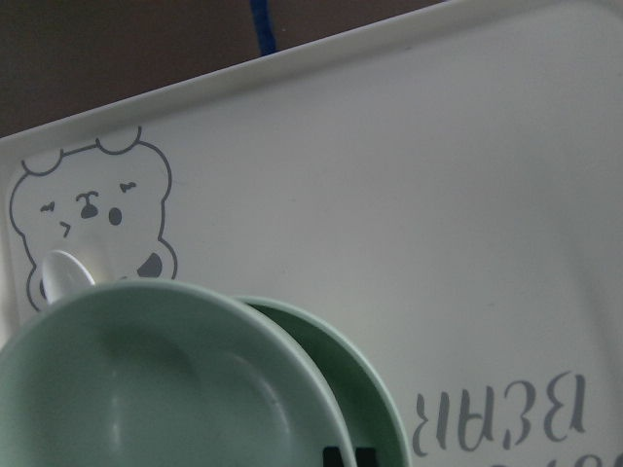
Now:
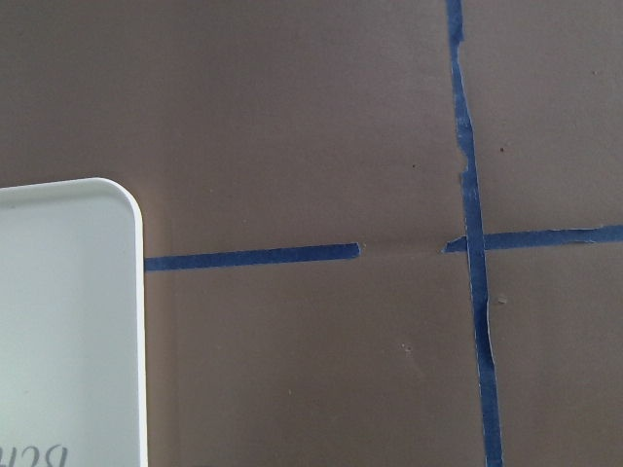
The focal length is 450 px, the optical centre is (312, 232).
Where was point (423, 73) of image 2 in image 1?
out of view
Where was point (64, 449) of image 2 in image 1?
[579, 377]
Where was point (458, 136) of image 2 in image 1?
out of view
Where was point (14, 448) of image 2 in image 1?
[488, 387]
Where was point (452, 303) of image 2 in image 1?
out of view
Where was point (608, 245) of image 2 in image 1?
out of view
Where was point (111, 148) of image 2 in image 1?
out of view
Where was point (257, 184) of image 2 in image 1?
out of view
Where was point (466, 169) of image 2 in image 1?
out of view
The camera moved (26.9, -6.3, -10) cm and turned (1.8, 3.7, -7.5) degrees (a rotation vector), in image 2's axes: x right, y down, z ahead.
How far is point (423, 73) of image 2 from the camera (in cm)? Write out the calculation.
Same point in image 1: out of view, so can't triangulate
Estimated depth ≈ 29.9 cm
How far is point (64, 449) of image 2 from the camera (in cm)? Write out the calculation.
Same point in image 1: (579, 377)
Lens distortion: small
With the camera's turn undone = (579, 377) rotated by (-1.8, -3.7, 7.5) degrees = (523, 419)
Shift in x = 523 - 64 = 459 px
Pixels from centre = 523 - 312 = 211 px
Depth = (focal length × move right - pixels from centre × move ahead) / shift = (450 × 26.9 - 211 × (-10)) / 459 = (12105 - (-2110)) / 459 = 14215 / 459 = 31.0 cm
